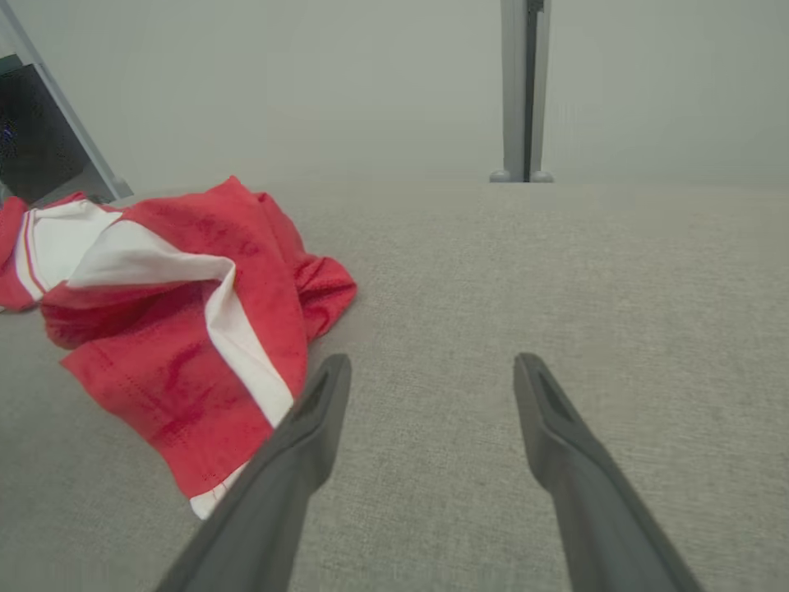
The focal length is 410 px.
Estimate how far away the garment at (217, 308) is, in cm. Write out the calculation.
Real size ≈ 14.3 cm
Edge pixels: (116, 414), (295, 228)
Size in pixels = √((295 - 116)² + (414 - 228)²) = 258 px
Distance from the camera = focal length × real size / size in pixels = 410 × 14.3 / 258 = 22.7 cm
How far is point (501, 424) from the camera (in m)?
0.20
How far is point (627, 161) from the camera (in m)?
0.66
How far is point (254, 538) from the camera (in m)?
0.06
